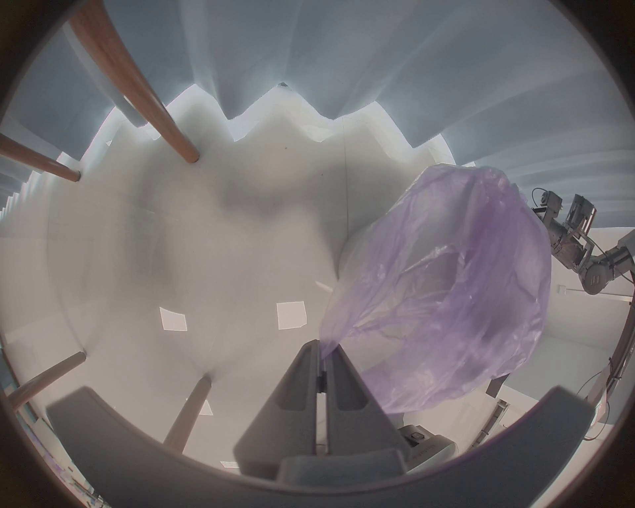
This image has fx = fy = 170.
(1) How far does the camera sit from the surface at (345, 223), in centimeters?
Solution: roughly 32.4 centimeters
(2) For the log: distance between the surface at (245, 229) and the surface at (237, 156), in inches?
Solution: roughly 5.4 inches
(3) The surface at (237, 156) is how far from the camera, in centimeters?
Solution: roughly 26.5 centimeters
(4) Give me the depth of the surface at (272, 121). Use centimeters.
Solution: roughly 27.9 centimeters
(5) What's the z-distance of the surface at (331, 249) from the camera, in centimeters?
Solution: roughly 31.6 centimeters
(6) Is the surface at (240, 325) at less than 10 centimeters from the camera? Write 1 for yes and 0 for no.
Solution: 0
